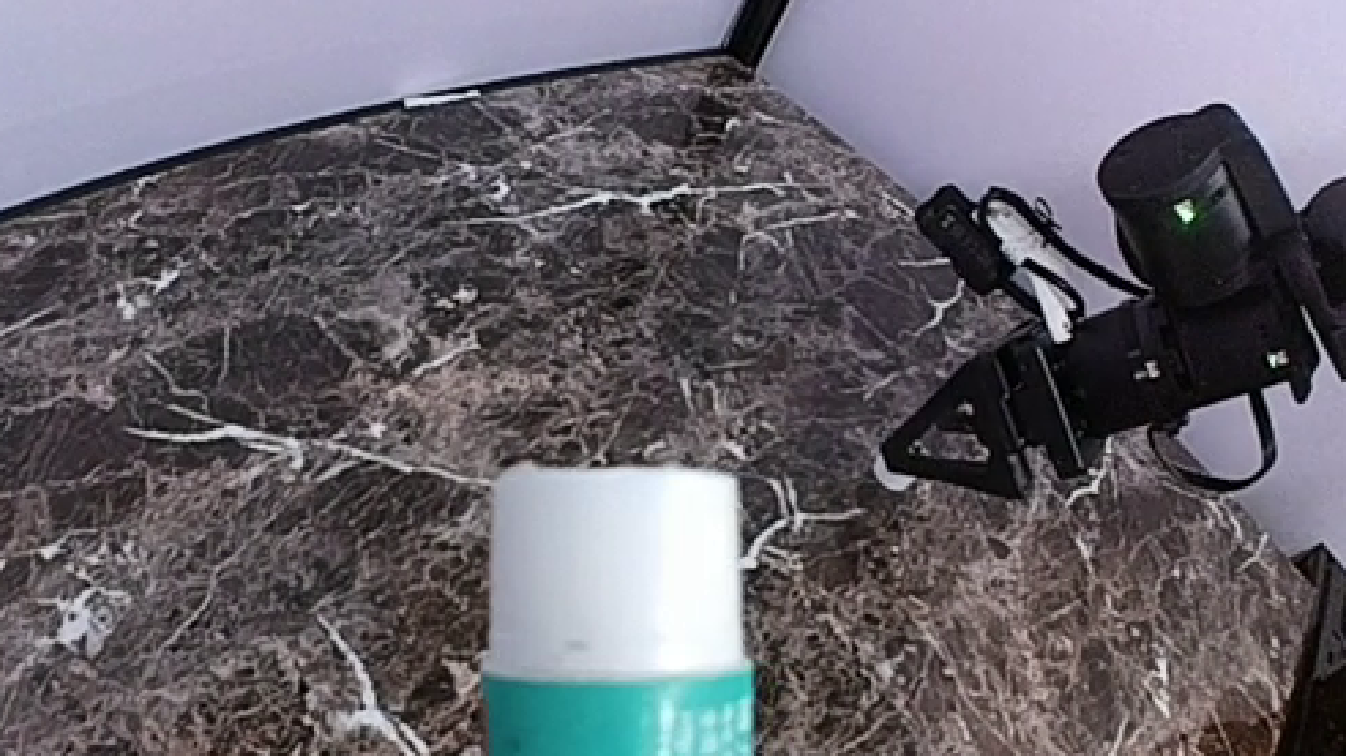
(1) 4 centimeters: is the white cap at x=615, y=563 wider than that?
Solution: No
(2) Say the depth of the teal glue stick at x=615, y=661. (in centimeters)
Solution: Approximately 7.1 centimeters.
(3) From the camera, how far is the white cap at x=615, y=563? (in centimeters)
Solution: It's 7.3 centimeters away.
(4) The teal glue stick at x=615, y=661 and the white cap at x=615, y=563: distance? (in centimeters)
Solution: It comes to 0.8 centimeters.
